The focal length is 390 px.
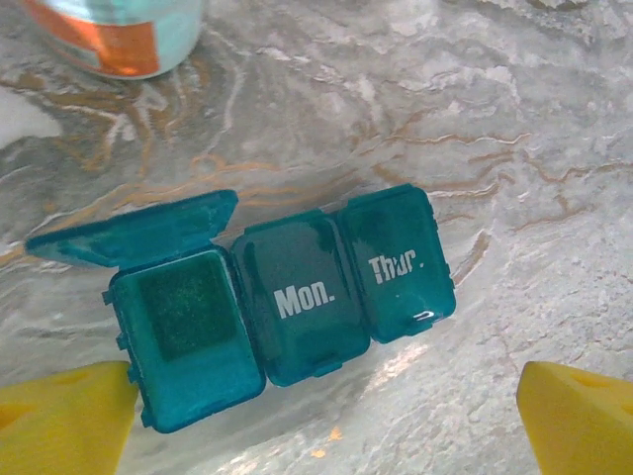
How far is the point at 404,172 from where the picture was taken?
0.136 meters

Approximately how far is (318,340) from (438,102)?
0.322 ft

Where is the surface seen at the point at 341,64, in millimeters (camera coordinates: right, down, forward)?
(7, -58, 130)

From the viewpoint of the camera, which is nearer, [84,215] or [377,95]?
[84,215]

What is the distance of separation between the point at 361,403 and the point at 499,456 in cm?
6.1

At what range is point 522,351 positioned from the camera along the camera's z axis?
148 millimetres

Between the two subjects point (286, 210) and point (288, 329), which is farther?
point (286, 210)

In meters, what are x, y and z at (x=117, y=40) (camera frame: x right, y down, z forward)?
(-0.046, -0.044, 0.086)

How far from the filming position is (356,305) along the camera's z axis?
104mm

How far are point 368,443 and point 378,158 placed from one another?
0.309 feet

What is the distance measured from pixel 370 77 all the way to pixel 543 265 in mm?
100

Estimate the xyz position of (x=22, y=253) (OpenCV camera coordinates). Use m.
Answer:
(-0.076, 0.004, 0.098)

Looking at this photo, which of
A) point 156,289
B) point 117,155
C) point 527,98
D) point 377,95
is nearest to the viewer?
point 156,289

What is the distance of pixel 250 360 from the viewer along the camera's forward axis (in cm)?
9.4

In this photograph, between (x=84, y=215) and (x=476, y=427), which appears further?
(x=476, y=427)

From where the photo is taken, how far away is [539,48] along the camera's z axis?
16.1 cm

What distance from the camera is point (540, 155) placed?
0.516 ft

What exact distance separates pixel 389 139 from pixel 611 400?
3.77 inches

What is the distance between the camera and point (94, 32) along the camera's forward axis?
82 mm

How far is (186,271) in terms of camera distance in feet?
0.290

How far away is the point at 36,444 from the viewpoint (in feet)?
0.201

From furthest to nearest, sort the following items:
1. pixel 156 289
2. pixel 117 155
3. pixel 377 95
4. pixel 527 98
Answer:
pixel 527 98, pixel 377 95, pixel 117 155, pixel 156 289

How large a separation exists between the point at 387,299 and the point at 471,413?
0.067 m
